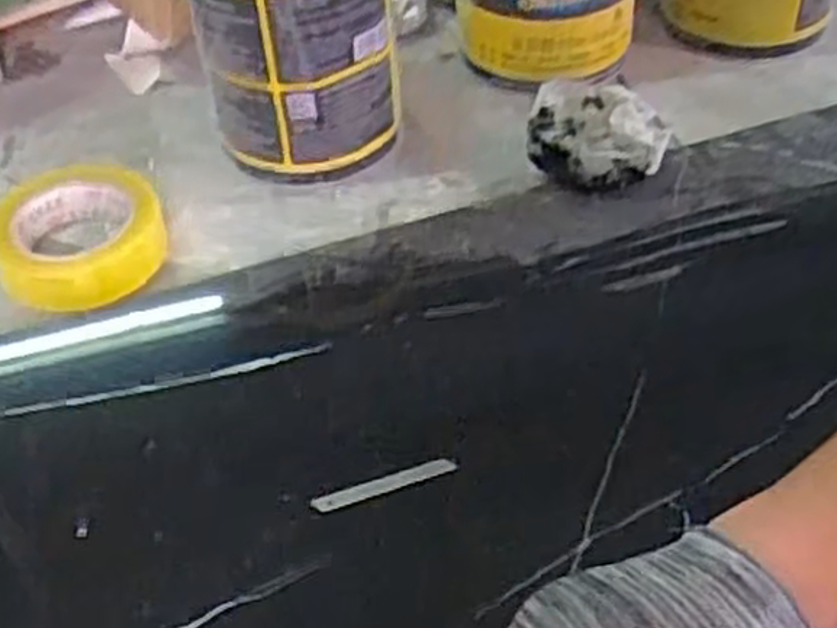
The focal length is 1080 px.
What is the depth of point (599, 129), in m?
0.74
